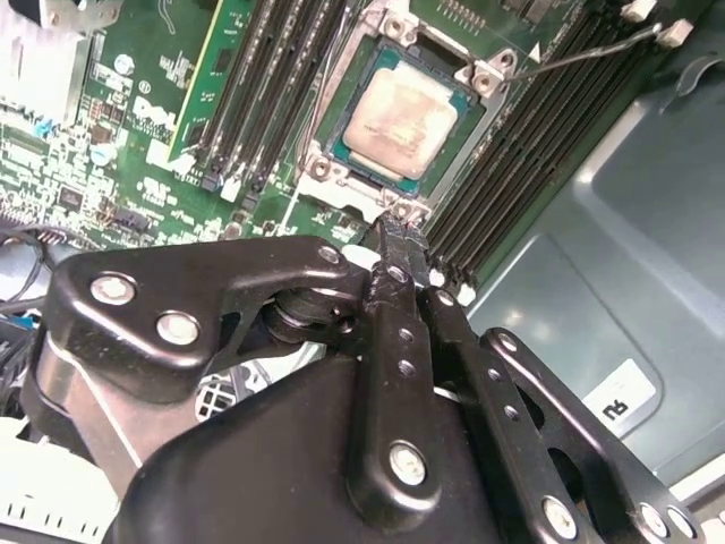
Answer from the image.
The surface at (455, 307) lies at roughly 12.6 centimeters from the camera.
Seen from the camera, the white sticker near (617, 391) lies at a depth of 15.7 centimeters.
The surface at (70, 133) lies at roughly 21.4 centimeters from the camera.
